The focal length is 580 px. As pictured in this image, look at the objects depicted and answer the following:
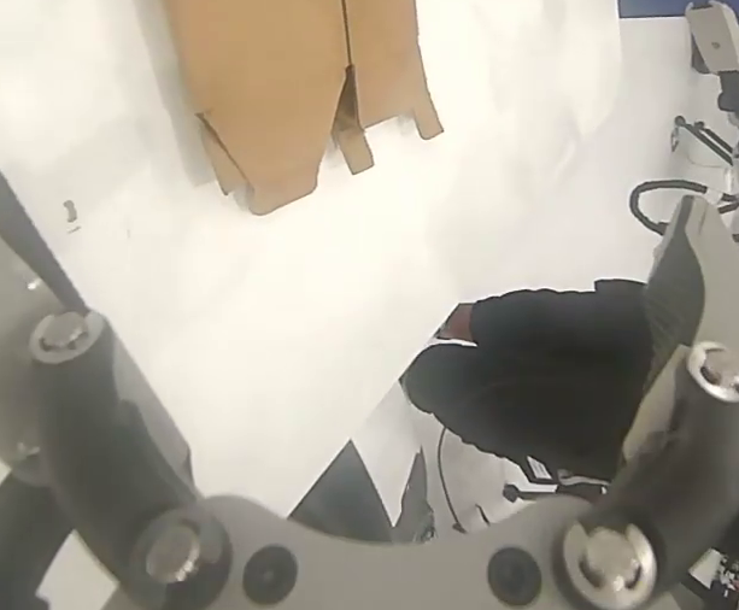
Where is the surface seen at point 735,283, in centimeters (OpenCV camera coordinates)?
(6.8, -0.3, 10.4)

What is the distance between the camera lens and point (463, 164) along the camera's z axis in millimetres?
380

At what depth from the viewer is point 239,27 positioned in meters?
0.21

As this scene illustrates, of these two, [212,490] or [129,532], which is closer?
[129,532]

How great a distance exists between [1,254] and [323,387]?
0.26 metres

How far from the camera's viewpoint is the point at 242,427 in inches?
11.75

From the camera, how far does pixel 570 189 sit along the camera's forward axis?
211.2 cm

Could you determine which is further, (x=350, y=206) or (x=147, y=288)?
(x=350, y=206)

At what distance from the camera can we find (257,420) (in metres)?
0.30

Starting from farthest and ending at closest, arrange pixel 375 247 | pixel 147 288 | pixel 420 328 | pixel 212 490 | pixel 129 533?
pixel 420 328 > pixel 375 247 > pixel 212 490 > pixel 147 288 > pixel 129 533

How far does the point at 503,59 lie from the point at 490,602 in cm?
38.8

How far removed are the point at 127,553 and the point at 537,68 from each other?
439 mm

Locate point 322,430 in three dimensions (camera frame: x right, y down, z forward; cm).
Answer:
(-2.6, 6.9, 34.5)

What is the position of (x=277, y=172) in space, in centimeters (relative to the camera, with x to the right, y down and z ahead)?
(-4.0, -5.7, 24.8)

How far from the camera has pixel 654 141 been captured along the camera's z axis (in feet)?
8.90

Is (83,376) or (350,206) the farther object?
(350,206)

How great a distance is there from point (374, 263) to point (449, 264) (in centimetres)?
7.8

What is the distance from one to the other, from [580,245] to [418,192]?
2100mm

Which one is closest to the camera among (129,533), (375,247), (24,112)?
(129,533)

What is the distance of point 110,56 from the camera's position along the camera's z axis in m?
0.20

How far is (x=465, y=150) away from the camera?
0.38m

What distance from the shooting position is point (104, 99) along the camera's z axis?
20.3 cm

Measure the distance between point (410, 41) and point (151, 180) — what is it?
0.15m
